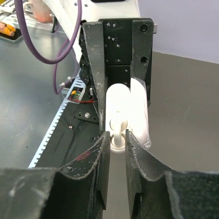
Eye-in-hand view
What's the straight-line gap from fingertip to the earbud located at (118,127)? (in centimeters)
0.9
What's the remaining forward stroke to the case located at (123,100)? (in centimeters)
3.8
